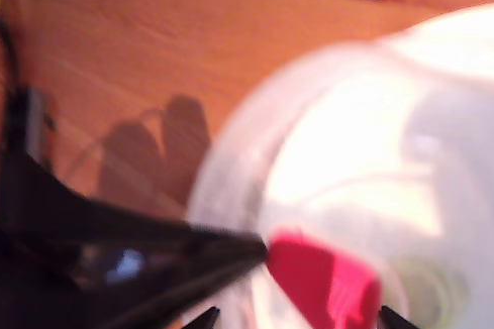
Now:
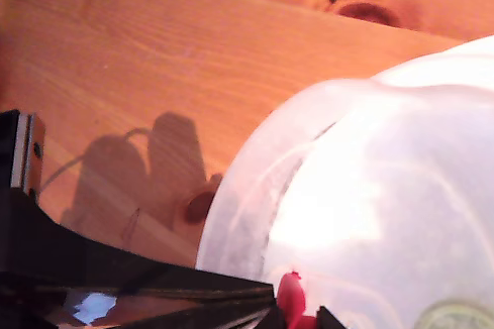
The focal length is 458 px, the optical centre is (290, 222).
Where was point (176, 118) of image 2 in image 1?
[185, 100]
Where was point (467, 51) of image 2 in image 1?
[440, 21]
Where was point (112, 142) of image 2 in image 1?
[128, 126]
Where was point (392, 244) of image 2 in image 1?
[379, 209]
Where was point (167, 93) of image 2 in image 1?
[176, 76]
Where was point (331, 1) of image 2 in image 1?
out of view
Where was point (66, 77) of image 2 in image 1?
[86, 66]
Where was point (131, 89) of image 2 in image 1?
[144, 74]
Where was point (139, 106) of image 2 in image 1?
[152, 90]
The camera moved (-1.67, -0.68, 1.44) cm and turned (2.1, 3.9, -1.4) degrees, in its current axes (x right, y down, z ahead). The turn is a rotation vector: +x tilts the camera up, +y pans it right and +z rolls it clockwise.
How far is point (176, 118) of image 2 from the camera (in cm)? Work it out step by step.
Same point in image 1: (185, 100)
Lens distortion: small
Corrected for the turn = (185, 100) rotated by (-2.1, -3.9, 1.4) degrees = (156, 113)
Shift in x = 156 - 176 = -20 px
Pixels from centre = 156 - 290 = -134 px
Depth = (focal length * move right - pixels from centre * move ahead) / shift = (458 * (-1.67) - (-134) * 1.44) / (-20) = (-764.86 - (-192.96)) / (-20) = -571.9 / (-20) = 28.6 cm
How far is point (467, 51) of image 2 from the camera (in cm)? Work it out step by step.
Same point in image 1: (440, 21)
Lens distortion: small
Corrected for the turn = (440, 21) rotated by (-2.1, -3.9, 1.4) degrees = (409, 48)
Shift in x = 409 - 467 = -58 px
Pixels from centre = 409 - 290 = 119 px
Depth = (focal length * move right - pixels from centre * move ahead) / shift = (458 * (-1.67) - 119 * 1.44) / (-58) = (-764.86 - 171.36) / (-58) = -936.22 / (-58) = 16.1 cm
